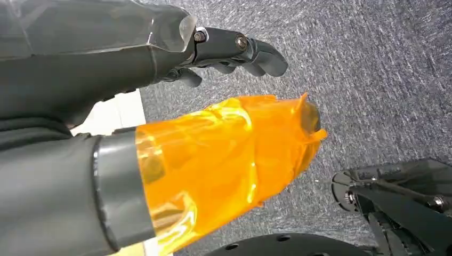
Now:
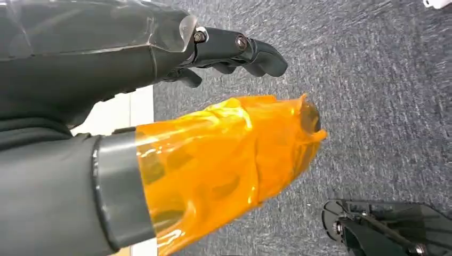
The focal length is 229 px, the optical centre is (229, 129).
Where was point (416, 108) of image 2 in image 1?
[408, 66]
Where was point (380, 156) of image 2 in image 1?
[380, 119]
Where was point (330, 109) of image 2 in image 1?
[323, 82]
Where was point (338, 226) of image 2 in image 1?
[350, 195]
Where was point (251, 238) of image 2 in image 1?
[265, 224]
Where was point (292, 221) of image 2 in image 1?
[303, 200]
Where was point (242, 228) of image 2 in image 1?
[254, 216]
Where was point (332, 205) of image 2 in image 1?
[340, 177]
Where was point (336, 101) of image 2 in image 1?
[327, 73]
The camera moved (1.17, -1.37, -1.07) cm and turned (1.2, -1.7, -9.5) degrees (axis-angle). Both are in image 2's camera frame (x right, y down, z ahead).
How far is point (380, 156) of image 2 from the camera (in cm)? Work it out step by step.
Same point in image 1: (380, 119)
Lens distortion: small
With the camera's turn undone = (380, 119) rotated by (-1.2, 1.7, 9.5) degrees = (389, 150)
Parallax in x = 389 − 380 = 9 px, too small to triangulate
Depth by eye ≈ 48.3 cm
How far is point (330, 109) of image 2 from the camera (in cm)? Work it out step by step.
Same point in image 1: (323, 82)
Lens distortion: small
With the camera's turn undone = (323, 82) rotated by (-1.2, 1.7, 9.5) degrees = (337, 103)
Parallax in x = 337 − 330 = 7 px, too small to triangulate
Depth by eye ≈ 56.2 cm
